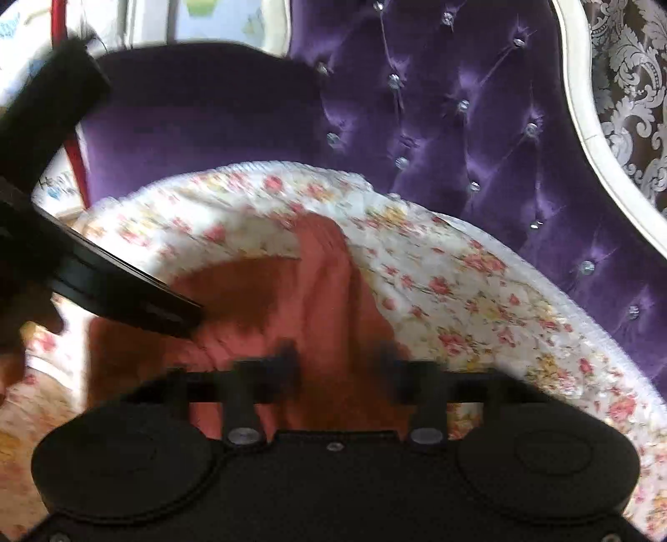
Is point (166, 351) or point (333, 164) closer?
point (166, 351)

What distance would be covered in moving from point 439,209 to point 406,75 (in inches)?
7.81

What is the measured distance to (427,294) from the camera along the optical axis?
0.916 feet

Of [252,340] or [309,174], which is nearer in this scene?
[252,340]

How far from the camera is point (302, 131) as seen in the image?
1.344 feet

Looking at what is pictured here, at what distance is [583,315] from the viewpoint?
0.974ft

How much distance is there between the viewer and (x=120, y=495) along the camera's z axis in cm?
3.3

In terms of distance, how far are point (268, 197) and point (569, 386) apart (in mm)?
375

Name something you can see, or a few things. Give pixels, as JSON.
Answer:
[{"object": "red pole", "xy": [73, 154]}, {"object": "pants", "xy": [317, 300]}]

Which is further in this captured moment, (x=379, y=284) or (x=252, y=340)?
(x=379, y=284)

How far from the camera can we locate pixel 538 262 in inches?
13.90

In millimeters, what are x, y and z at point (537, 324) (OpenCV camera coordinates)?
(211, 51, 275)

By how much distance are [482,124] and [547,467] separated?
1.364ft

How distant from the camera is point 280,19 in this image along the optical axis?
347 mm

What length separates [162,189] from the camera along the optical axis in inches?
12.44

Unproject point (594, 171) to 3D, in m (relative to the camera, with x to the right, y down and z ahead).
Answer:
(0.336, -0.136, 0.286)

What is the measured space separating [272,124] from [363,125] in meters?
0.129

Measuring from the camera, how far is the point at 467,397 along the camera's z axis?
0.079 metres
